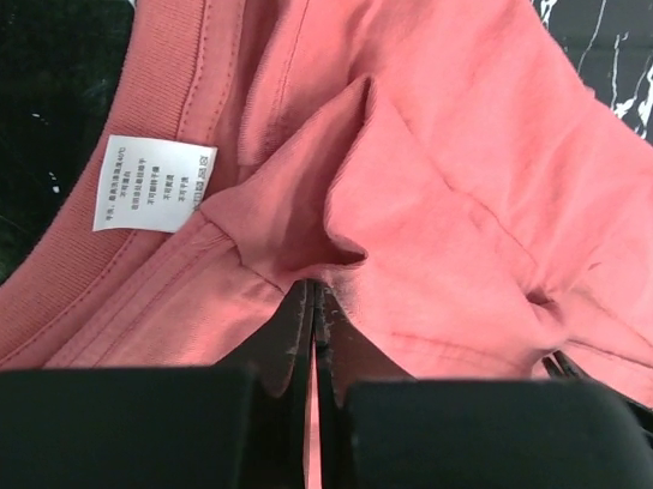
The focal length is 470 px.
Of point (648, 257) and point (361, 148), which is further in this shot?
point (648, 257)

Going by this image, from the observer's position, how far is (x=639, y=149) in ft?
0.83

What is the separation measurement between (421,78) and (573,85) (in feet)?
0.27

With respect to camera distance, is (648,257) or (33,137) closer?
(33,137)

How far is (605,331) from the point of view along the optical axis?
0.36 m

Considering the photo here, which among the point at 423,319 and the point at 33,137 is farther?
the point at 423,319

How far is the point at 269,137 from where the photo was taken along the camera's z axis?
0.14m

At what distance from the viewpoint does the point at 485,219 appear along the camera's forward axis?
0.21 m

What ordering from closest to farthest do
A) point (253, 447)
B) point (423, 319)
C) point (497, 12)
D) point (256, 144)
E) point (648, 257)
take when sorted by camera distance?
point (253, 447)
point (256, 144)
point (497, 12)
point (423, 319)
point (648, 257)

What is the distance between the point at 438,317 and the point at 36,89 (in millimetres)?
166

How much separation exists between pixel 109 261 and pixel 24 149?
0.04 meters

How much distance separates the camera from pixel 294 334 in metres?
0.10

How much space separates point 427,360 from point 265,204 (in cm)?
12.5

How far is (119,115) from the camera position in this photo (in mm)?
120

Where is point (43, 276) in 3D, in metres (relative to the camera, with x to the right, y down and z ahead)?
(-0.076, 0.009, 0.124)

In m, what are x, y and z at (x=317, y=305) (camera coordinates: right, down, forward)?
(-0.002, 0.016, 0.121)

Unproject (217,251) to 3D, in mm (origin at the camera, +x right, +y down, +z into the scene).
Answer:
(-31, 2, 134)

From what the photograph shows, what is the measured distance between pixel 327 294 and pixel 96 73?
0.274 feet

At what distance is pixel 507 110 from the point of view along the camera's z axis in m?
0.18

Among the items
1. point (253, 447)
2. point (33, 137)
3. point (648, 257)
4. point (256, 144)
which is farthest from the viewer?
point (648, 257)

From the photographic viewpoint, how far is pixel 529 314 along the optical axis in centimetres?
21.4

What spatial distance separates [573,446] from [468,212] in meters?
0.17

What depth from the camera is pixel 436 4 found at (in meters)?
0.14
